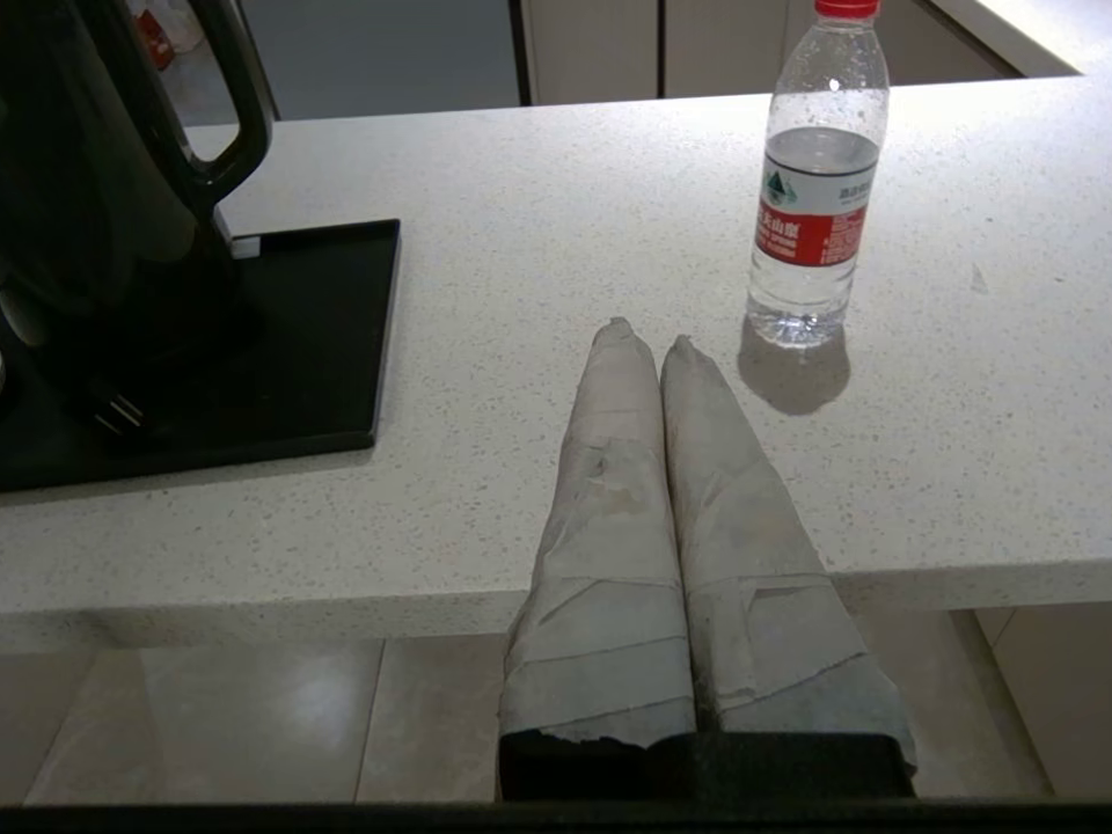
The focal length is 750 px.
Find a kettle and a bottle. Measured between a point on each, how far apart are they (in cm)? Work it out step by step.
Kettle: pixel (11, 88), depth ≈ 36.5 cm
Bottle: pixel (828, 105), depth ≈ 38.7 cm
Difference in the image plane ≈ 41.0 cm
Depth difference = 38.7 - 36.5 = 2.2 cm
Straight-line distance = √(difference in the image plane² + depth difference²) = √(41.0² + 2.2²) = 41.1 cm
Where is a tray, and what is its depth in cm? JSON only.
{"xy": [278, 401], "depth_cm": 46.0}
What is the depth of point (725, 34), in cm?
182.4
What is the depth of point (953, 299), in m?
0.511
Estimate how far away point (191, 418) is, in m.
0.452
